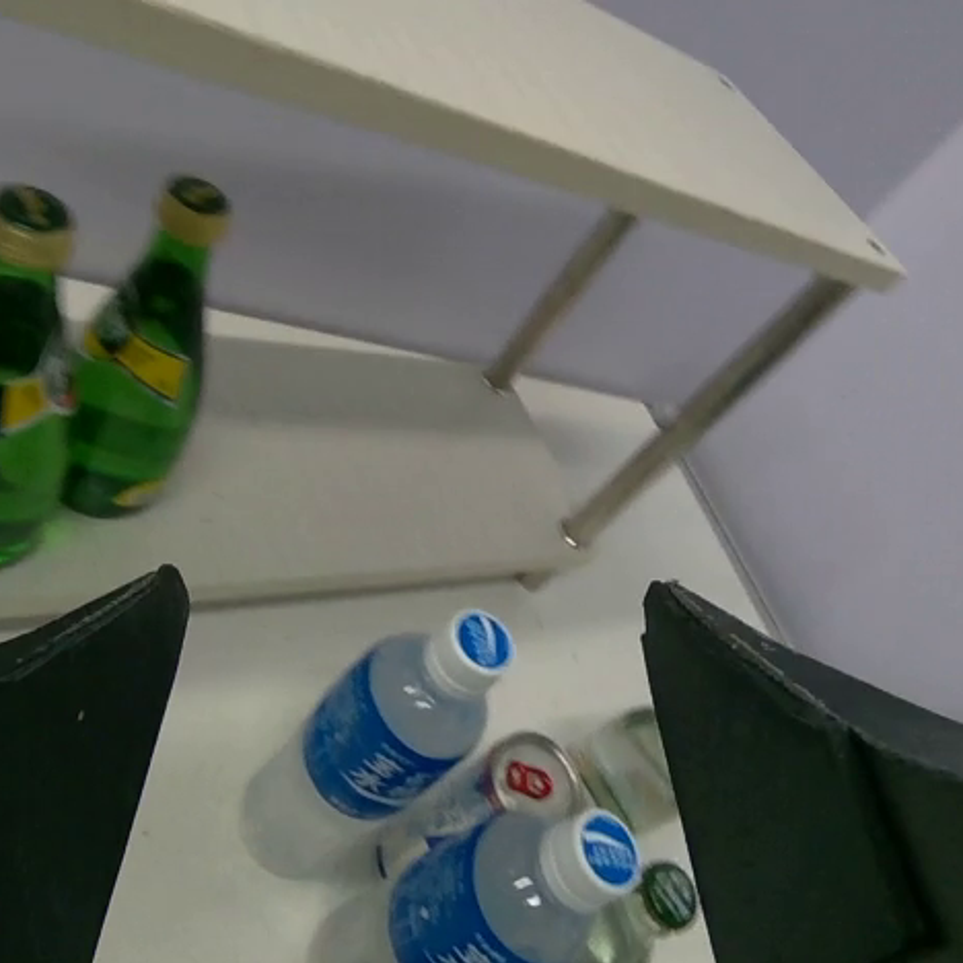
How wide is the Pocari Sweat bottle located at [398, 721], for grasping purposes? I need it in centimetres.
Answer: Looks like 5.8 cm.
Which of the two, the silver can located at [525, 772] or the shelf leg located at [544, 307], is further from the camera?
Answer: The farther one is the shelf leg.
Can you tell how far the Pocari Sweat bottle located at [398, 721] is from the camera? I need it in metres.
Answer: The camera is 0.321 m from the Pocari Sweat bottle located at [398, 721].
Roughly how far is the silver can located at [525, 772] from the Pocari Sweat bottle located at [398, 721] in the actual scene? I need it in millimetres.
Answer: About 90 mm.
